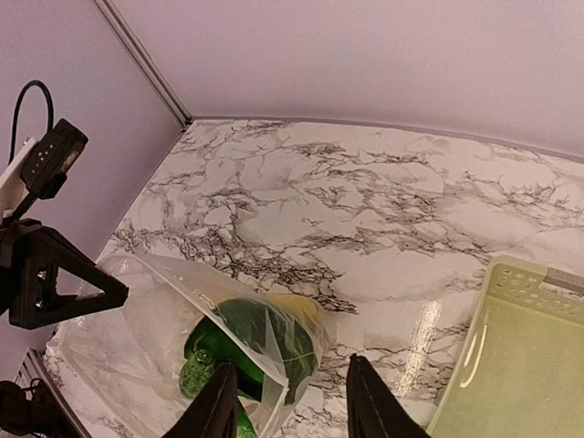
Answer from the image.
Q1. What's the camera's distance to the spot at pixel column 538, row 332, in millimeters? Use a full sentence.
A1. From the viewpoint of this photo, the spot at pixel column 538, row 332 is 260 millimeters away.

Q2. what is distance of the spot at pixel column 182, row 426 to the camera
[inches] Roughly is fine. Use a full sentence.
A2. From the viewpoint of this photo, the spot at pixel column 182, row 426 is 2 inches away.

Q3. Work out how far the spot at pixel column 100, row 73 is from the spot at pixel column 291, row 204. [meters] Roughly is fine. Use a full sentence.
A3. The spot at pixel column 100, row 73 and the spot at pixel column 291, row 204 sit about 0.55 meters from each other.

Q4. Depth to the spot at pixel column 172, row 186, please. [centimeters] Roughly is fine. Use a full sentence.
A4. In camera coordinates, the spot at pixel column 172, row 186 has a depth of 64 centimeters.

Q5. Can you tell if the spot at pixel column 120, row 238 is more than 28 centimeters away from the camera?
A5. yes

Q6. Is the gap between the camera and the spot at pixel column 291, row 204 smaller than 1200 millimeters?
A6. yes

